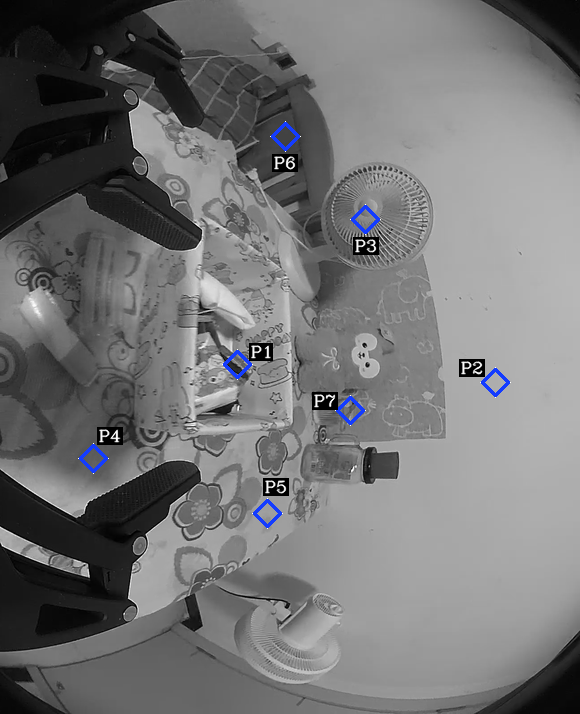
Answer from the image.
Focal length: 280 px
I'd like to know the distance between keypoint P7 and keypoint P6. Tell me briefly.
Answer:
Just about 0.954 metres.
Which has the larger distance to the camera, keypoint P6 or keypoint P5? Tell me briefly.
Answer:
My answer is keypoint P6.
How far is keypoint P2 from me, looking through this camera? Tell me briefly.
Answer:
It's about 0.433 metres away.
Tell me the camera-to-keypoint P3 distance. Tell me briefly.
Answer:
It's 0.402 metres away.
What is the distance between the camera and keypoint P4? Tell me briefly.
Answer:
Roughly 0.199 metres from the viewpoint.
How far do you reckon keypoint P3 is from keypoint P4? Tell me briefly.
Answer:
Best guess: 0.495 metres.
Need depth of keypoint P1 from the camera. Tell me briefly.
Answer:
Keypoint P1 sits about 0.315 metres away.
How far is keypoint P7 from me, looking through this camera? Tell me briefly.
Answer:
About 0.552 metres from the camera.
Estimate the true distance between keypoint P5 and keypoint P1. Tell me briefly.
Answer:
It's about 0.265 metres.
